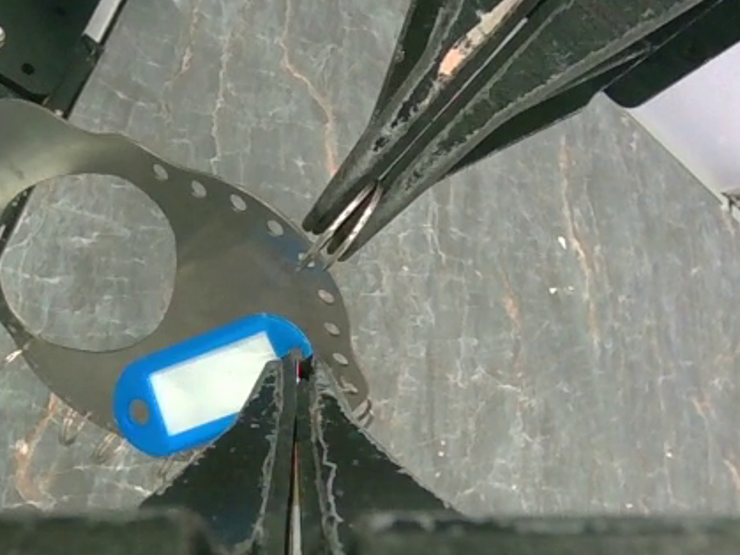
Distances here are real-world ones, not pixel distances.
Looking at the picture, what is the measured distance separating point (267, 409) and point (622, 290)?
0.611m

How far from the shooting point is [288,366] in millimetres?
137

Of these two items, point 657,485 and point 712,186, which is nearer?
point 657,485

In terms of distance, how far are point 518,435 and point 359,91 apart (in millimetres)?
263

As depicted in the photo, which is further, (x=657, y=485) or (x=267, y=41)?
(x=657, y=485)

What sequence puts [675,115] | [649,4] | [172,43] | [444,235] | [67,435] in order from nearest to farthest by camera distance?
[649,4], [67,435], [172,43], [444,235], [675,115]

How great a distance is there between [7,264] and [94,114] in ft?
0.310

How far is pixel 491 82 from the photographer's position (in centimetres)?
13.8

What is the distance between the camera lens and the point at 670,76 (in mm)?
178

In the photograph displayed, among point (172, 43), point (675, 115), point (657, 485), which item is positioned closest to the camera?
point (172, 43)

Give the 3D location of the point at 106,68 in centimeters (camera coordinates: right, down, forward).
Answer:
(-14.1, -11.2, 39.7)

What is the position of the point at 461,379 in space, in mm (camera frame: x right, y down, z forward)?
(60, 68, 520)

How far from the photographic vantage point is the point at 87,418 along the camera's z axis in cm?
34.8

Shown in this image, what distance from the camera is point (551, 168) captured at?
2.136 feet

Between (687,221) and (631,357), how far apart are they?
0.200 meters

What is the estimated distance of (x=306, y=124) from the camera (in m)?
0.482

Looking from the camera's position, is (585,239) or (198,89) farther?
(585,239)

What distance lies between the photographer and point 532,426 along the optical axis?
558mm

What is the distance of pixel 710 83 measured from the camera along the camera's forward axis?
0.811 metres

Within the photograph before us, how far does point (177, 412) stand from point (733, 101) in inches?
32.06

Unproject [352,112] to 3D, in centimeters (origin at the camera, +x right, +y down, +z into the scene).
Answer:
(-1.3, -11.0, 51.2)

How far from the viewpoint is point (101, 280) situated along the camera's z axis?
0.368m

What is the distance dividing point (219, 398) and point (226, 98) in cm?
32.3
